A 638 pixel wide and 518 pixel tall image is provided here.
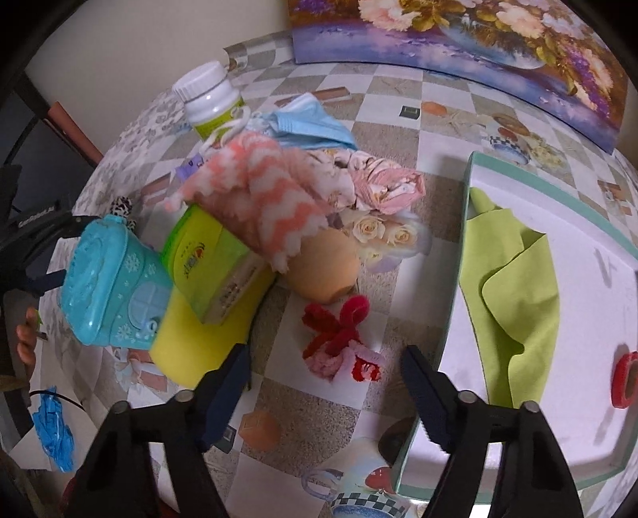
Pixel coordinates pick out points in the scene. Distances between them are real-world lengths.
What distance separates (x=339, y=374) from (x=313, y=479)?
0.08m

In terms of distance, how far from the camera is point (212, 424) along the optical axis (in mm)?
64

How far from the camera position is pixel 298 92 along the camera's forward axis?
0.826 ft

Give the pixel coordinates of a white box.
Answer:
[590, 318]

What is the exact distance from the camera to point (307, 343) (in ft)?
0.50

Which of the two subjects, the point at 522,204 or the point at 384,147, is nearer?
the point at 522,204

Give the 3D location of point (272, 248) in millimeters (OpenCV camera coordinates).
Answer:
(-24, -15, 112)

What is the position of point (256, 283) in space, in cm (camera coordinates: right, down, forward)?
(-4.0, 0.2, 14.5)

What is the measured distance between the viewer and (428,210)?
0.17 meters

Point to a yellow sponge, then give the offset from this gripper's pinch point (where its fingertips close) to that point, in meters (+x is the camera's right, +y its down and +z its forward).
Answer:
(207,338), offset (-0.070, -0.002, 0.002)

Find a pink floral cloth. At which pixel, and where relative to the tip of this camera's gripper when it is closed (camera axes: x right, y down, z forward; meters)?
[382, 183], offset (0.039, -0.101, 0.022)

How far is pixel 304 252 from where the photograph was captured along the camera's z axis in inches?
6.17

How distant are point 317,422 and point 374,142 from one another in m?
0.23

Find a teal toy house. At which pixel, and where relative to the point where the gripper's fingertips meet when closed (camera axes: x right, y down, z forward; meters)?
(112, 278), offset (-0.123, -0.038, -0.026)

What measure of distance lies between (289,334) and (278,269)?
59 mm

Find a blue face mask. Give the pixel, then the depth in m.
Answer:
(306,123), 0.153 m

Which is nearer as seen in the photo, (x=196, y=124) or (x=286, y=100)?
(x=196, y=124)

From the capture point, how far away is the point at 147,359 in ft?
0.55

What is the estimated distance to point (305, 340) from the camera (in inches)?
6.08

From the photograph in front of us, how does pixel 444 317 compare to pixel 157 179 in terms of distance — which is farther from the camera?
pixel 157 179

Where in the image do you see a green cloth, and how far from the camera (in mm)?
(514, 287), 126 mm

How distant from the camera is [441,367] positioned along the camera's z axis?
13.0 centimetres
